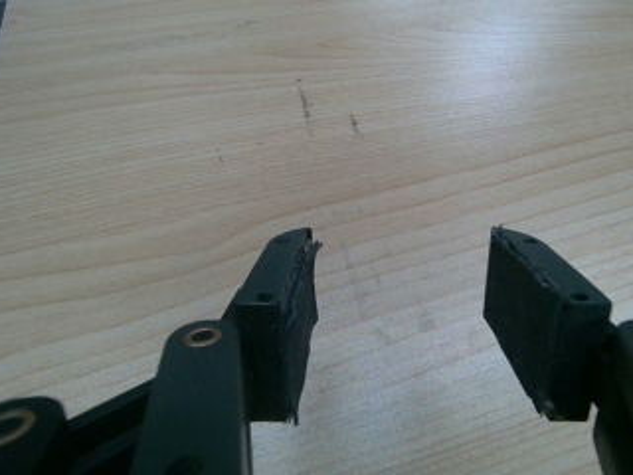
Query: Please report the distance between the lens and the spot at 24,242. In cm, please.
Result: Roughly 18.2 cm
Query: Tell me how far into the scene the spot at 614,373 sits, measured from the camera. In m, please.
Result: Roughly 0.064 m
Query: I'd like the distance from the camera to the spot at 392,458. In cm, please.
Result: Roughly 13.0 cm
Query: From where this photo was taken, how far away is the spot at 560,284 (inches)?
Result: Roughly 2.8 in
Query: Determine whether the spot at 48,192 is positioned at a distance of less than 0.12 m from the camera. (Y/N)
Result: N
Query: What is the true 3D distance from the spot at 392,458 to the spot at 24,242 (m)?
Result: Roughly 0.163 m
